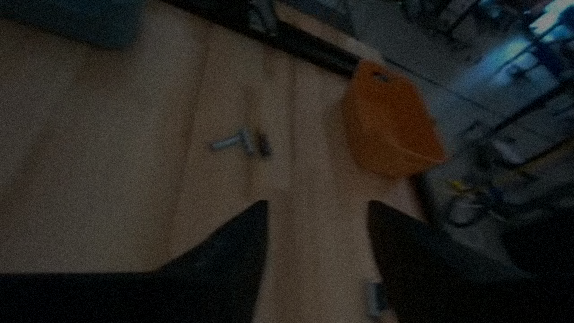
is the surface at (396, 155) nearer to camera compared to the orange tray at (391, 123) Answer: yes
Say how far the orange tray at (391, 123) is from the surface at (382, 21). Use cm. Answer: Around 332.3 cm.
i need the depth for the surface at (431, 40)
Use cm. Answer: The depth is 383.2 cm.
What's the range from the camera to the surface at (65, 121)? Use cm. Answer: Roughly 29.5 cm from the viewpoint.
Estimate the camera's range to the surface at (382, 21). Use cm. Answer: 337.7 cm, roughly.
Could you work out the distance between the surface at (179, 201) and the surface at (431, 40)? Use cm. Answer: roughly 438.0 cm
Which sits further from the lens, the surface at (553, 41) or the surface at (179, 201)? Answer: That's the surface at (553, 41).
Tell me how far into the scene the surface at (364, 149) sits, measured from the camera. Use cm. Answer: It's roughly 44.9 cm from the lens.
